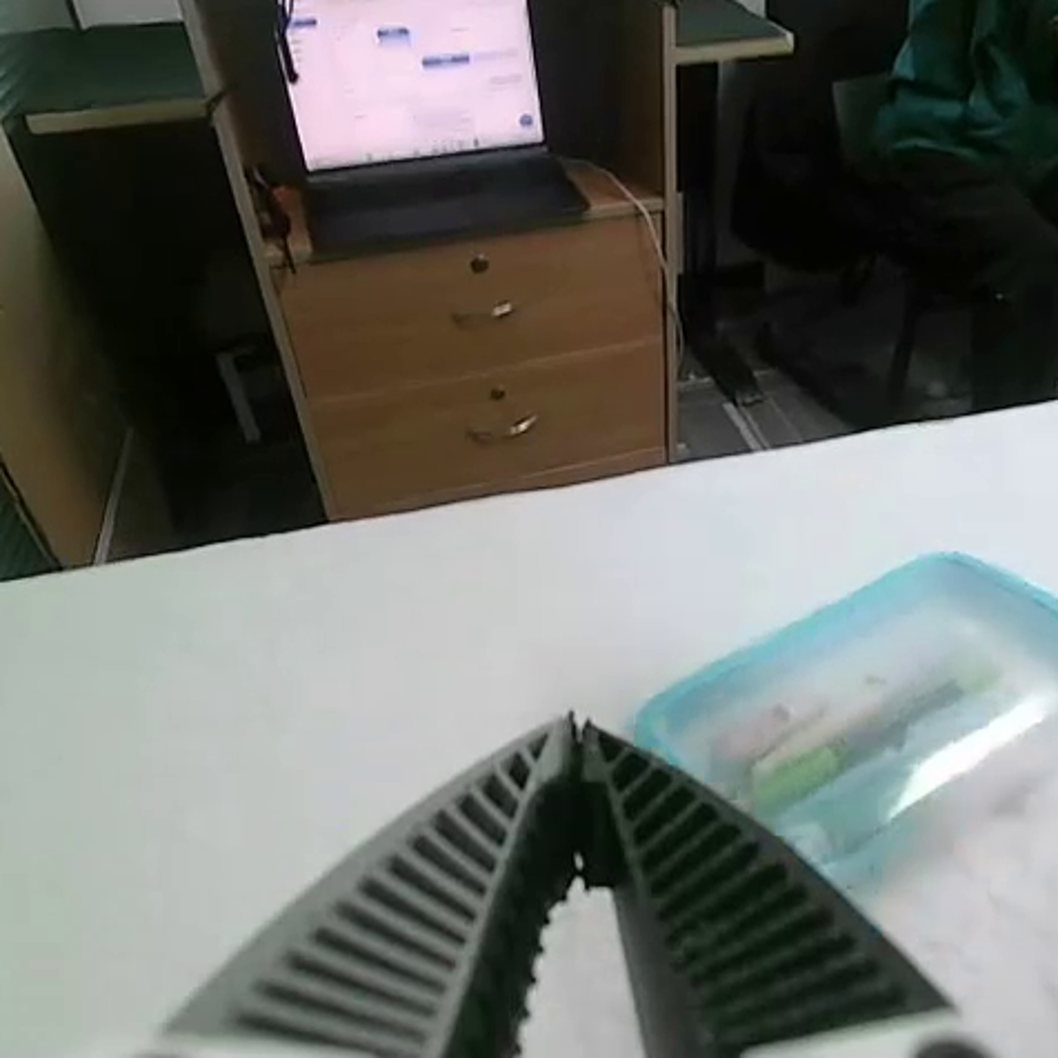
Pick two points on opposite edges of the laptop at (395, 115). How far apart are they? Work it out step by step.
Actual size ≈ 36.0 cm
Edge pixels: (299, 130), (538, 95)
Size in the image = sqrt((538 - 299)^2 + (130 - 95)^2) = 242 px
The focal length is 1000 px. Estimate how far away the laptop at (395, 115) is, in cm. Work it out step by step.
Distance = focal length * actual size / size in the image = 1000 * 36.0 / 242 = 148.8 cm
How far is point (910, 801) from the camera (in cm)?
43.3
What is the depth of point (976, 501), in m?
0.62
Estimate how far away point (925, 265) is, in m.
2.04
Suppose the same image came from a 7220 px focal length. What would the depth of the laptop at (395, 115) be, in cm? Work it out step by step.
Distance = focal length * actual size / size in the image = 7220 * 36.0 / 242 = 1074.0 cm
